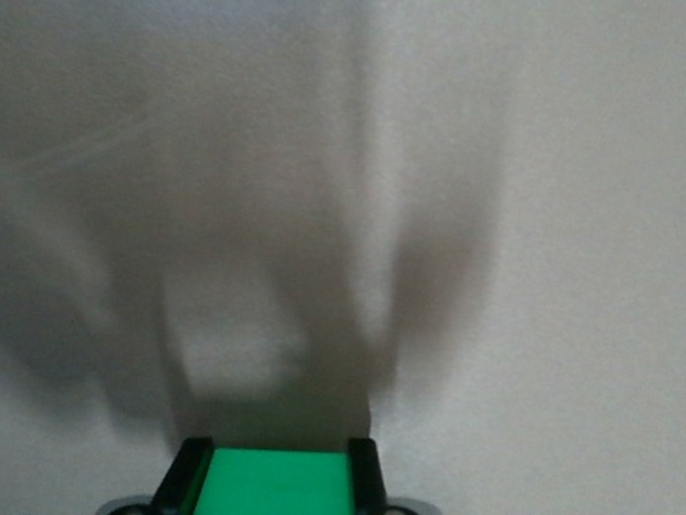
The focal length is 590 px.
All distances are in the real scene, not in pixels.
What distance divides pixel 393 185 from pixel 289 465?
0.075 meters

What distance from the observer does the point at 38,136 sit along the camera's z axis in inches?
5.22

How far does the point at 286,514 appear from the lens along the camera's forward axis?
130 mm

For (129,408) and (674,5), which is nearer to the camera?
(674,5)

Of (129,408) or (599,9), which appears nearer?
(599,9)

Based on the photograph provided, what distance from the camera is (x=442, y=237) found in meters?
0.145

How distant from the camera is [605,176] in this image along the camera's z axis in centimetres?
14.2

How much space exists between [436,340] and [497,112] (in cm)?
5.8

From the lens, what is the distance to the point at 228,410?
0.156 m

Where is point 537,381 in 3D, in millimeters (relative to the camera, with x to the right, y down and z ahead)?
(52, 33, 159)

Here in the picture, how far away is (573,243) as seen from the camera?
14.6cm

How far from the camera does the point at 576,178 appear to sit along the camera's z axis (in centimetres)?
14.1

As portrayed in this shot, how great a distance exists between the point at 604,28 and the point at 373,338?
88 mm

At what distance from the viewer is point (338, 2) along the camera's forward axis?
0.129m

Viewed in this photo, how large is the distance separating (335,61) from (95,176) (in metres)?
0.061

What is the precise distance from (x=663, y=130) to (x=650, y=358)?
0.197 ft

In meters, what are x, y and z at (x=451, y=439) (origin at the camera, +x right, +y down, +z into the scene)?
(0.030, 0.050, 0.164)

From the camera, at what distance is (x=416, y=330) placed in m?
0.152

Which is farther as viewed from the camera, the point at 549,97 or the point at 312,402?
the point at 312,402

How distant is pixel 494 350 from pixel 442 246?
1.28 inches

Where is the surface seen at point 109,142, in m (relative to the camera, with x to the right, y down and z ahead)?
(-0.054, -0.026, 0.134)
